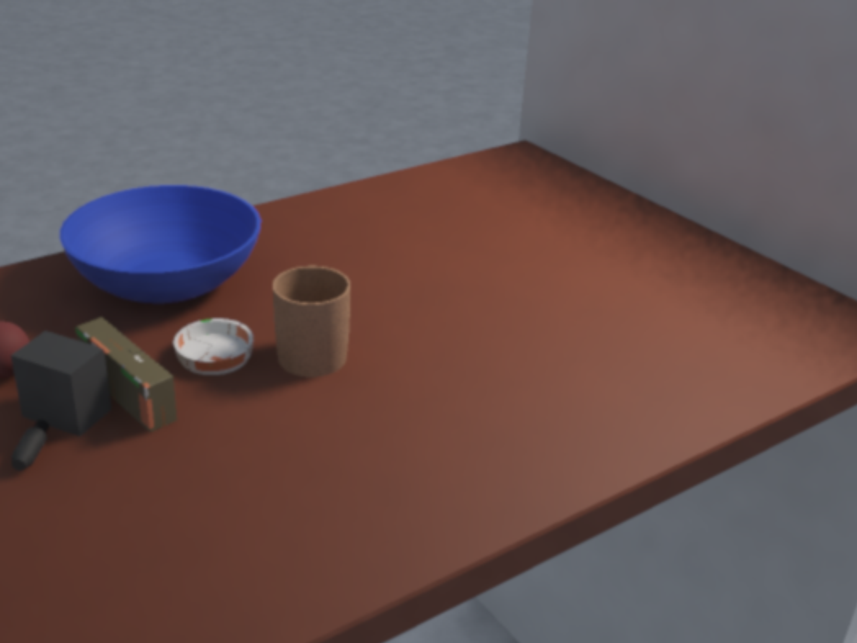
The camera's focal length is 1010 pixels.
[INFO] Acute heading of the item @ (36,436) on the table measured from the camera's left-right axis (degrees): 88
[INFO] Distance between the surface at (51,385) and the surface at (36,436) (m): 0.035
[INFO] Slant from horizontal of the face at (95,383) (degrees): 90
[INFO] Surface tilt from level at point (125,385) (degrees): 90
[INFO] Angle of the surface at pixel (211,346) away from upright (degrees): 90
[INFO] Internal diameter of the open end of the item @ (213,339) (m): 0.055
